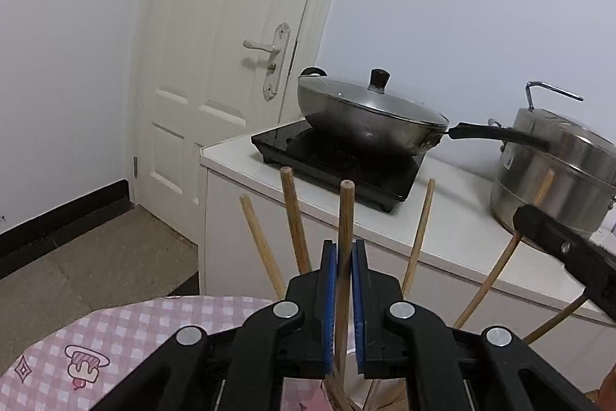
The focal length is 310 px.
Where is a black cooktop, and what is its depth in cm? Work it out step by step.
Position in the image: (384, 179)
Opposite edges: (251, 140), (412, 185)
Apparent size = √((412 - 251)² + (185 - 140)²) = 167 px
Physical size ≈ 28.0 cm
Distance from the camera = focal length · physical size / apparent size = 310 · 28.0 / 167 = 52.0 cm
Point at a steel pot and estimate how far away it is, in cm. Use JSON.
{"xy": [589, 168], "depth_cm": 41.1}
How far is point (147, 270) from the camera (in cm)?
109.8
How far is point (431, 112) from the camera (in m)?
0.652
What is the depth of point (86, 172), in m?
1.151
